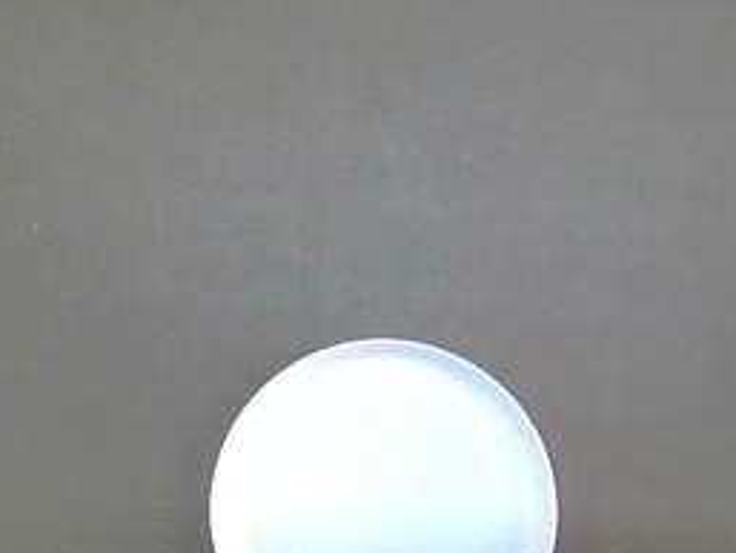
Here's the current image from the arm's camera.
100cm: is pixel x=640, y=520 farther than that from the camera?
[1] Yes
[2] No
2
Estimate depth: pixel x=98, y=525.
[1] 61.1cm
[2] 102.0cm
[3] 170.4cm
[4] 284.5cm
1
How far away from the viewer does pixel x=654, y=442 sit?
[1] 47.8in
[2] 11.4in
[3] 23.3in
3
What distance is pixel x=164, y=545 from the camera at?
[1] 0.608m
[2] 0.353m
1
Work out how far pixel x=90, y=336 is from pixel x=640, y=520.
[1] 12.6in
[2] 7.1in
1
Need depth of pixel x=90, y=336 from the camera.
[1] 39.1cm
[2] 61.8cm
2
